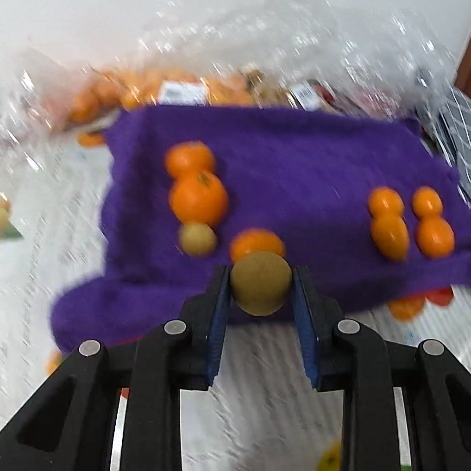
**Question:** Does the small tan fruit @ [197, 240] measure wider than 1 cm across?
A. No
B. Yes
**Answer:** B. Yes

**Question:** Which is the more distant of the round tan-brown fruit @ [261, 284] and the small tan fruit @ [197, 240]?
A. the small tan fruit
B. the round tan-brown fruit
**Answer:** A. the small tan fruit

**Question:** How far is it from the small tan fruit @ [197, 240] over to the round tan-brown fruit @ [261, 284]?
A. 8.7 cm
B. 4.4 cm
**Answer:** A. 8.7 cm

